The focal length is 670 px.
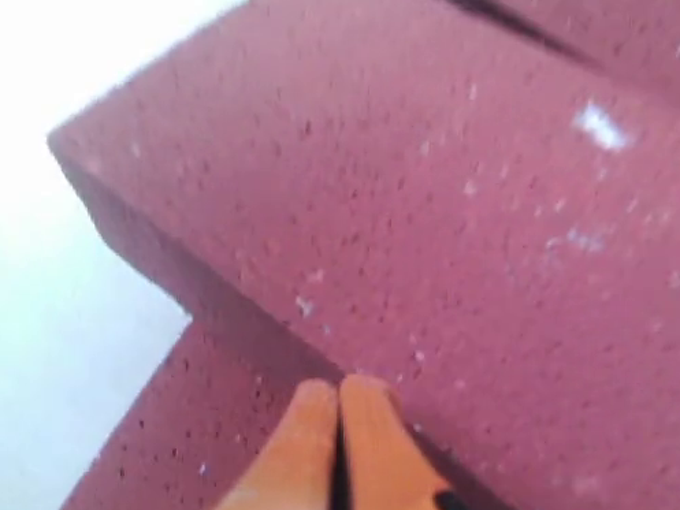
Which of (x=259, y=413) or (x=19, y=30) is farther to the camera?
(x=19, y=30)

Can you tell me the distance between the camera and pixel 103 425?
26.5 cm

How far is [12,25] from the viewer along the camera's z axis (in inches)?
11.20

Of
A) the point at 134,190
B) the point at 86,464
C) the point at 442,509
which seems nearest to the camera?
the point at 442,509

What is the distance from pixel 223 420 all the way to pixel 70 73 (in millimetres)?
160

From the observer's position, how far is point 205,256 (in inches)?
6.23

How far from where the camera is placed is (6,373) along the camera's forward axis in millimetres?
270

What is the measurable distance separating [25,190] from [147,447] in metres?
0.125

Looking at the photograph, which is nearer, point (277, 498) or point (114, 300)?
point (277, 498)

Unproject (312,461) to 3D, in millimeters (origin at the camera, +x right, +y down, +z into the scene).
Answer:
(-4, 27, 88)

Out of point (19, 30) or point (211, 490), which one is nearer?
point (211, 490)

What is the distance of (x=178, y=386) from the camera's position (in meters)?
0.220

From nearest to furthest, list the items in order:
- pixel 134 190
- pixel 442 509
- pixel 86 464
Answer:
pixel 442 509 < pixel 134 190 < pixel 86 464

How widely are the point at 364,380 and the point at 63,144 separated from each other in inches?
4.21

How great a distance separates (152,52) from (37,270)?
100 millimetres

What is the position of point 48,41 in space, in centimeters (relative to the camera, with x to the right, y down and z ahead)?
(-12.1, -8.8, 28.2)

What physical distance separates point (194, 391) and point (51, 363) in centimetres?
8.4

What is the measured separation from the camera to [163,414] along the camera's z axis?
0.722 feet

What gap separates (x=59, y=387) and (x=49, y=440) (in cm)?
2.0

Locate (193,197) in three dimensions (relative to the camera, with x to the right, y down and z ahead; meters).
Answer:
(-0.036, -0.014, 0.165)

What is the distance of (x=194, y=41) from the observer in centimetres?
19.1

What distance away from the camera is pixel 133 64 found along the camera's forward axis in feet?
0.915

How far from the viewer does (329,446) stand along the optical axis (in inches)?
3.63
